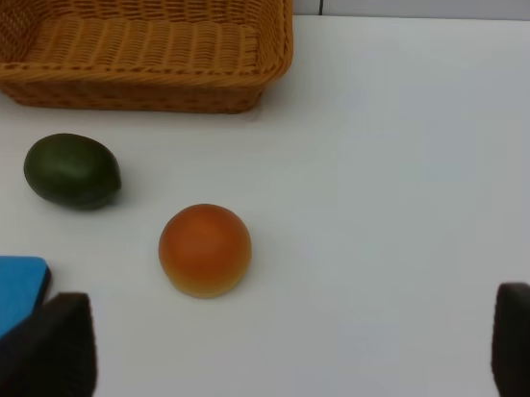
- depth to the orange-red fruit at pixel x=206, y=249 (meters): 0.39
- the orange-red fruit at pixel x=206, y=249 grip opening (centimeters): 7
